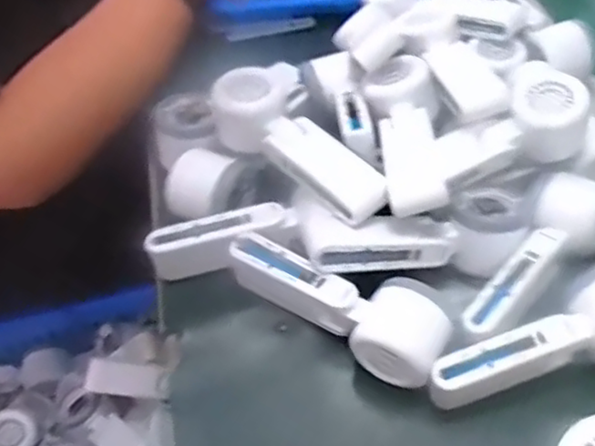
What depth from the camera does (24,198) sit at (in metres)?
0.66

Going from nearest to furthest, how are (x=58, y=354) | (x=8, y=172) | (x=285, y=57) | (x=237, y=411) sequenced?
(x=237, y=411) < (x=8, y=172) < (x=285, y=57) < (x=58, y=354)

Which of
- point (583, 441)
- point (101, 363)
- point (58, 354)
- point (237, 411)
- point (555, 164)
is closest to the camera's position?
point (583, 441)

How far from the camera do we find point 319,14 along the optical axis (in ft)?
2.36

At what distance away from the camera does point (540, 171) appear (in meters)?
0.51

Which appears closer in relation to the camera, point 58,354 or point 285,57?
point 285,57

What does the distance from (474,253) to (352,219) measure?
9.5 centimetres

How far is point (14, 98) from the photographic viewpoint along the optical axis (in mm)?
579

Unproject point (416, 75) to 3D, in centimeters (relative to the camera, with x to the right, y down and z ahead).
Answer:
(9.6, -11.9, 53.8)

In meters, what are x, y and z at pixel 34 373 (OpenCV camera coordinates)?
(-0.334, 0.193, 0.905)

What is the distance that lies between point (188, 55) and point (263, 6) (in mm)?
96

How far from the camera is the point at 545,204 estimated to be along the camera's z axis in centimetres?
48.7

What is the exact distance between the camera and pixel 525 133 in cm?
48.4

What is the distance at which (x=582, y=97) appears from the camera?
48.1 cm

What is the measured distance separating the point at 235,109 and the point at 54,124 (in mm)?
197

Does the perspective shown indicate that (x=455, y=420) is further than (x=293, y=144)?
No

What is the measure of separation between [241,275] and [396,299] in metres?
0.12

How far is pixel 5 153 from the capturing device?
595 mm

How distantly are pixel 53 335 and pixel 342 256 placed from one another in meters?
0.57

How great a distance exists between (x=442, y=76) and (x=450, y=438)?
306mm

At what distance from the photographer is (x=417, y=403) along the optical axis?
0.46 metres

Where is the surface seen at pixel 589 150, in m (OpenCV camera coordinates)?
(0.231, -0.057, 0.515)

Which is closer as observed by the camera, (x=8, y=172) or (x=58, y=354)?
(x=8, y=172)
